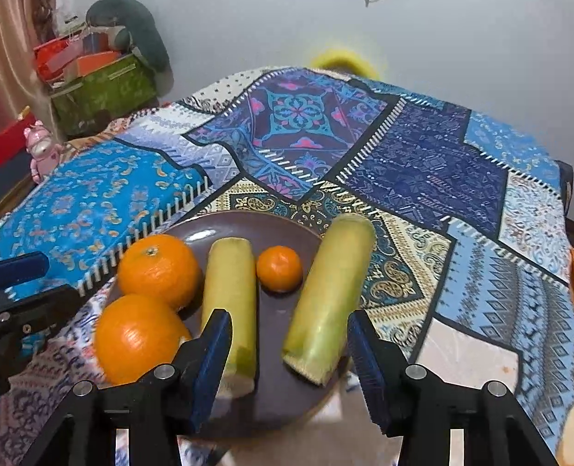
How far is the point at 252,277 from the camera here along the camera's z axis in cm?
19.6

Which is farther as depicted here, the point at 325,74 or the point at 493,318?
the point at 325,74

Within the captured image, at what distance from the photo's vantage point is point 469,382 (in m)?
0.15

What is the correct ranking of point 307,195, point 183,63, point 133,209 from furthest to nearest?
point 183,63 → point 307,195 → point 133,209

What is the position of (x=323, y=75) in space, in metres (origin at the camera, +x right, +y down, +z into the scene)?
(0.065, -0.281, 0.453)

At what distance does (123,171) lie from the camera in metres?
0.28

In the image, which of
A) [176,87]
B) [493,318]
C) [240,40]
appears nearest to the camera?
[493,318]

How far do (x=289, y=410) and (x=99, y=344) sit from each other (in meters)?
0.11

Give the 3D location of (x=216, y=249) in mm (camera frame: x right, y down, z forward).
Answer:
(-52, 12, 204)

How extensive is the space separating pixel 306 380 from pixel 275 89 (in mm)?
390

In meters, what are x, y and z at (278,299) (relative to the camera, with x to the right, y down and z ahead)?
(-0.006, 0.049, 0.207)

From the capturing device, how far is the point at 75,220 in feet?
0.76

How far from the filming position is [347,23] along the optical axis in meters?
0.89

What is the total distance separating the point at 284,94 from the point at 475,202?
0.30 metres

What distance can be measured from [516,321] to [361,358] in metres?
0.20

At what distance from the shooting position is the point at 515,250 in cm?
25.3

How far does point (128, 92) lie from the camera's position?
1139mm

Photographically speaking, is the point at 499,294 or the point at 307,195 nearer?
the point at 499,294

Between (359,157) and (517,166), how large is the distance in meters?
0.25

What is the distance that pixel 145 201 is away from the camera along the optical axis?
0.890ft

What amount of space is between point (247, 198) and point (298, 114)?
0.538 ft

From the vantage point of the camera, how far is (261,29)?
1007mm

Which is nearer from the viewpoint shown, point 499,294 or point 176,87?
point 499,294
